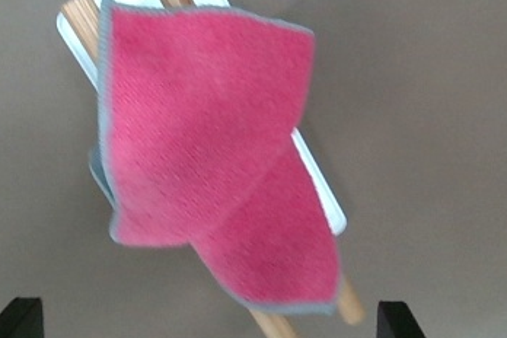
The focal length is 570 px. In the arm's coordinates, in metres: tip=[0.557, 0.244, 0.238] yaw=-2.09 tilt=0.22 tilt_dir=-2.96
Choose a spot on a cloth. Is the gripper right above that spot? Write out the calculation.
Cloth: pixel (207, 152)
Where the gripper would land: (194, 180)
Error right in the picture ≈ 0.006 m
Error up in the picture ≈ 0.012 m
Picture right, in the arm's axes = (cos(yaw), sin(yaw)) = (cos(-2.09), sin(-2.09)) = (-0.496, -0.868)
Picture up, in the arm's axes = (-sin(yaw), cos(yaw)) = (0.868, -0.496)
Move = error right × picture right + error up × picture up = 0.006 × (-0.496, -0.868) + 0.012 × (0.868, -0.496) = (0.007, -0.011) m
New position = tip + move = (0.557, 0.244) + (0.007, -0.011) = (0.564, 0.233) m
Length of the move = √(0.007² + (-0.011)²) = 0.013 m
Lined up (within 0.02 m)? 0.013 < 0.02, so yes
